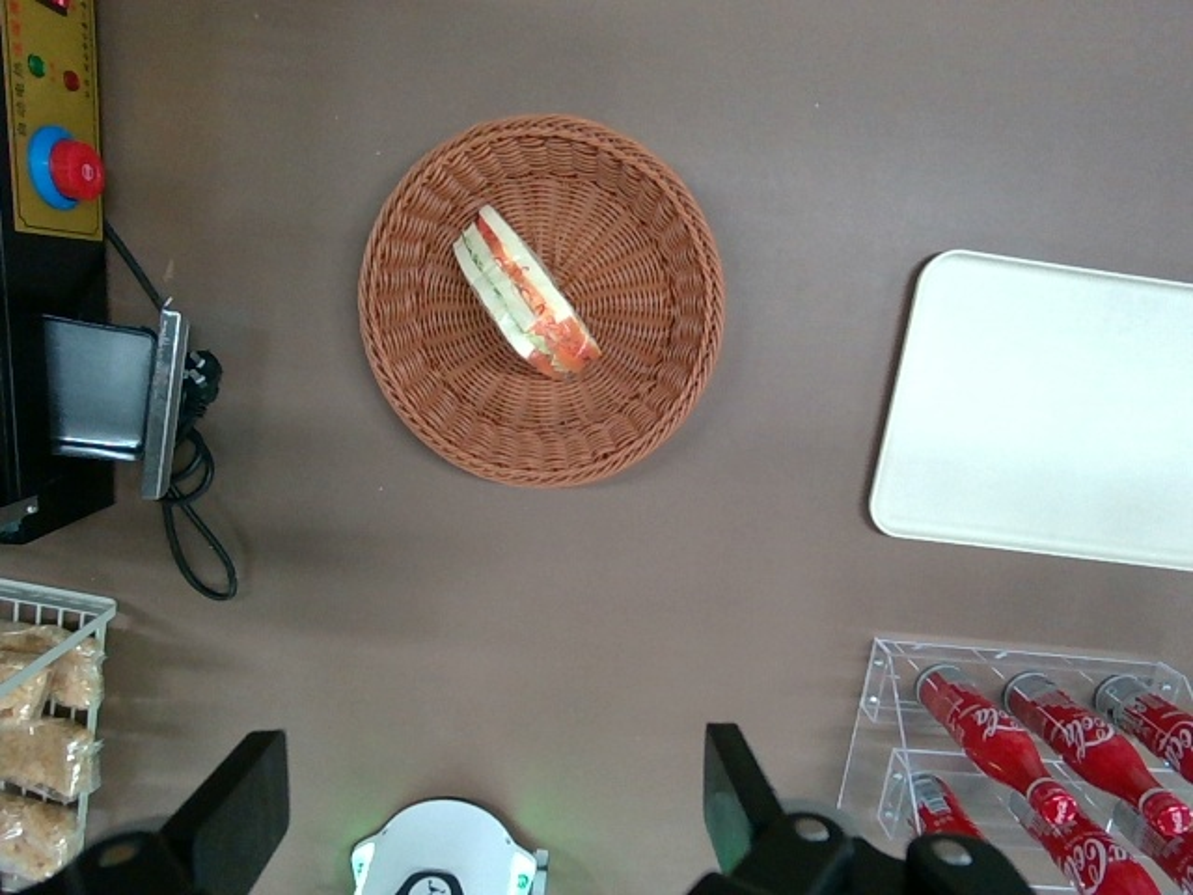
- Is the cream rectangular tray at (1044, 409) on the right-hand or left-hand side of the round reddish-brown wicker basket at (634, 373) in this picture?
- right
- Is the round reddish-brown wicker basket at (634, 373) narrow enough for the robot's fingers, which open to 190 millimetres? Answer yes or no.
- no
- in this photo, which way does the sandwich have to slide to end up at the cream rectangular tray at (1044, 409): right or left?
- right
